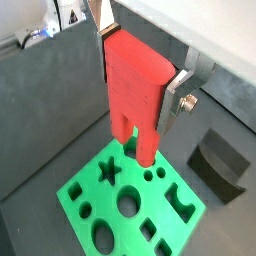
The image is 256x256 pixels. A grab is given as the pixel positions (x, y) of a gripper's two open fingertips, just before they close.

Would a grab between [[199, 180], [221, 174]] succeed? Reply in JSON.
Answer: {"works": true}

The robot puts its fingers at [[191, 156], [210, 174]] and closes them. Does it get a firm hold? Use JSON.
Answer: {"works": false, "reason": "finger_hits_object"}

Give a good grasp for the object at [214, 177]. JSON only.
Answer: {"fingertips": [[210, 190], [225, 176]]}

